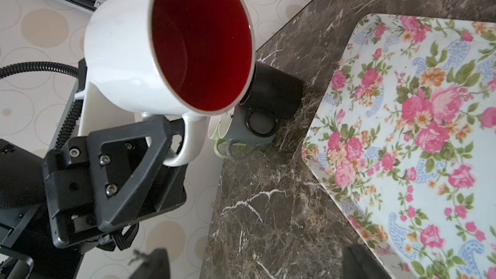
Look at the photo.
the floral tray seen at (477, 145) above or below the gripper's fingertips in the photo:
Above.
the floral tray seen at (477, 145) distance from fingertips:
22 centimeters.
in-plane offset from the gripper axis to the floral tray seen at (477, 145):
18 centimeters right, then 4 centimeters down.
